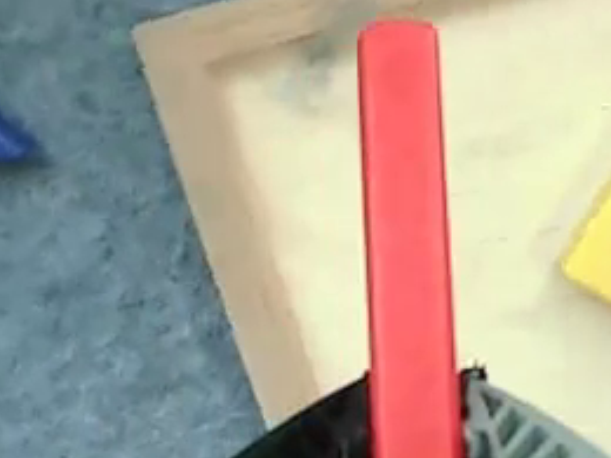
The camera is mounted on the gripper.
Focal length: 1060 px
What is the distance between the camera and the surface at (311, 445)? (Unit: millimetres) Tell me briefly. The surface at (311, 445) lies at roughly 114 millimetres from the camera.
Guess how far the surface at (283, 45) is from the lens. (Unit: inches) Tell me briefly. The surface at (283, 45) lies at roughly 7.6 inches from the camera.
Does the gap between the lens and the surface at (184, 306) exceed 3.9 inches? Yes.
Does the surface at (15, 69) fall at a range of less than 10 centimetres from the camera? No.
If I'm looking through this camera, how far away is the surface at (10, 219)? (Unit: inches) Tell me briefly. From the lens, the surface at (10, 219) is about 8.6 inches away.
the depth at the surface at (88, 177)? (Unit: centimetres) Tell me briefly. Looking through the camera, the surface at (88, 177) is about 21.3 centimetres away.
